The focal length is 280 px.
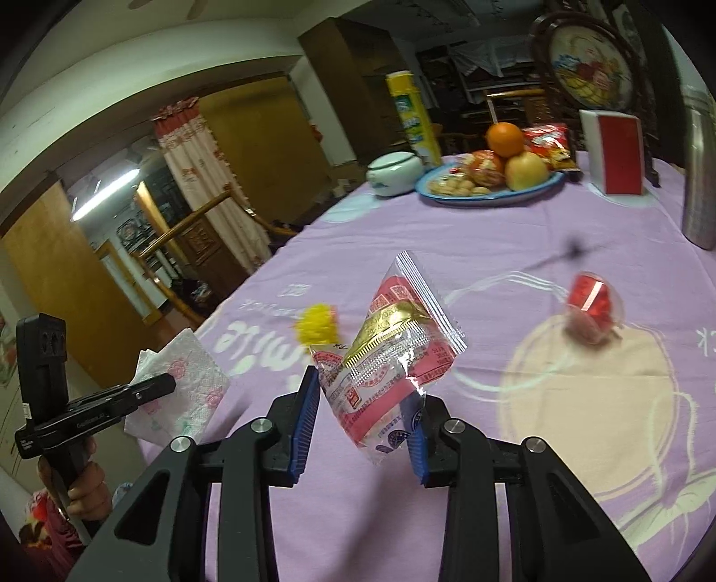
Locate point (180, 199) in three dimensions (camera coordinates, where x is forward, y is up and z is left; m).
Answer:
(3.099, 1.499, 2.553)

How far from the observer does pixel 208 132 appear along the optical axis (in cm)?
142.9

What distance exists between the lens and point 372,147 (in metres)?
2.17

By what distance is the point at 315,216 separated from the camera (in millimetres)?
2099

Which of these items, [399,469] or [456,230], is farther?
[456,230]

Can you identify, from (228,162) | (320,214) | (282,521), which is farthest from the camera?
(320,214)

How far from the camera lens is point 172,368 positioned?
0.650 ft

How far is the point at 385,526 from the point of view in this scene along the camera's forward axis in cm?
12.4

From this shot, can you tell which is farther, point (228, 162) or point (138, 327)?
point (228, 162)

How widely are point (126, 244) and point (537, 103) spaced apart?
5587 mm

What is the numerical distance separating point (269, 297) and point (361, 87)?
7.420 feet

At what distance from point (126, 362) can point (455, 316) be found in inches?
69.67

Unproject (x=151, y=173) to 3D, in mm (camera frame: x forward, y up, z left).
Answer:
(2602, 1788, 2814)

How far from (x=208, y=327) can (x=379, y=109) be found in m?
2.32

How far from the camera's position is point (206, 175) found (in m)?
1.49

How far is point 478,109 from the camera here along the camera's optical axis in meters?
2.82

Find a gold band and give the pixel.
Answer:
(389, 322)

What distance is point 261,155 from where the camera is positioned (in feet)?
6.03
